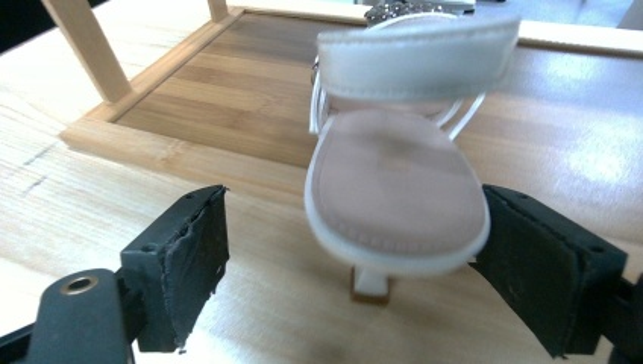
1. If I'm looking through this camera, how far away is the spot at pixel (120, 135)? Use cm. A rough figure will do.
20 cm
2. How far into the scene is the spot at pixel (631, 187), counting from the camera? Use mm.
169 mm
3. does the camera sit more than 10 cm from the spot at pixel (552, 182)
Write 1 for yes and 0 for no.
1
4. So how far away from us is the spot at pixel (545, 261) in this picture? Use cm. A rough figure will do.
7 cm
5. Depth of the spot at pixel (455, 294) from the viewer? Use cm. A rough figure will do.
14 cm
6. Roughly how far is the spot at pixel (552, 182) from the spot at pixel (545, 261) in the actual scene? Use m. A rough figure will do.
0.13 m
